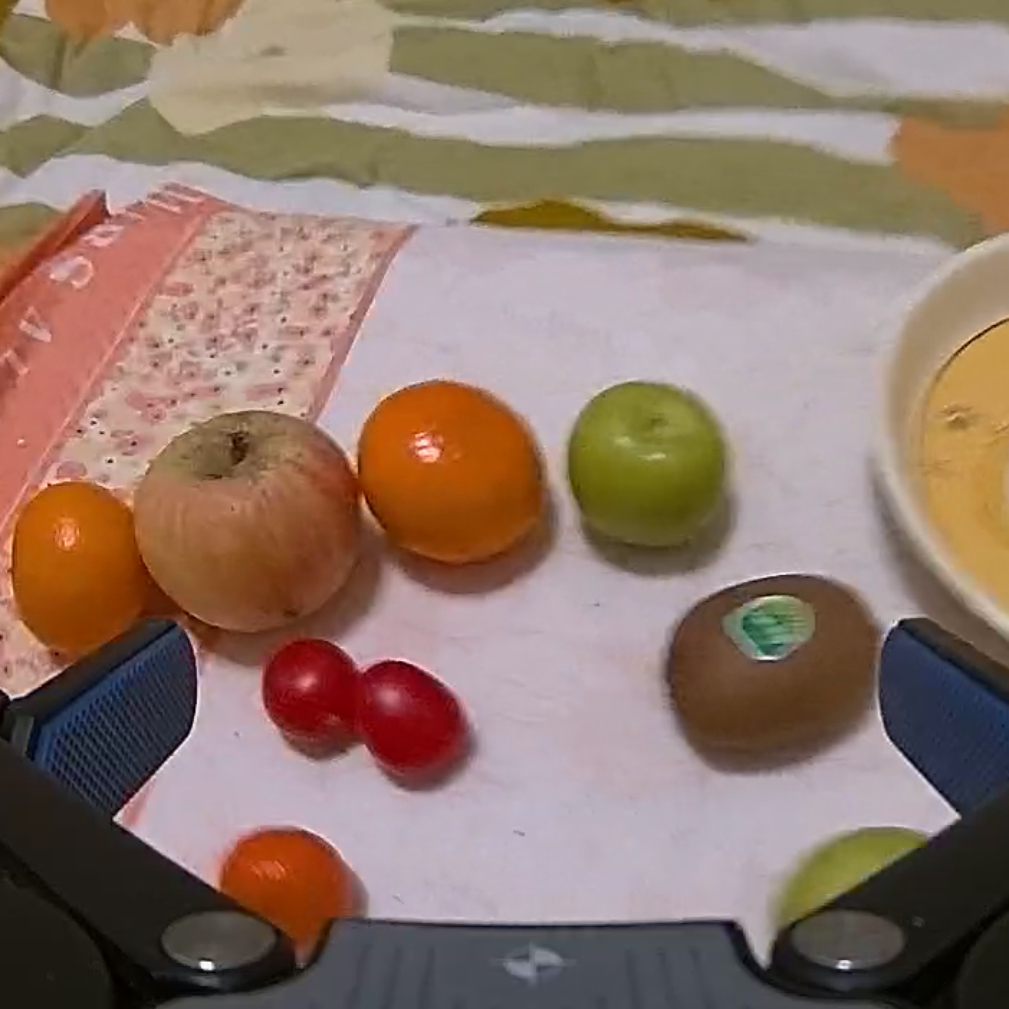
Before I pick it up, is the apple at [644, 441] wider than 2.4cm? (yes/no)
yes
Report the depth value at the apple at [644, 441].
32.6cm
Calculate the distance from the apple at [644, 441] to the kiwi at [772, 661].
8.1cm
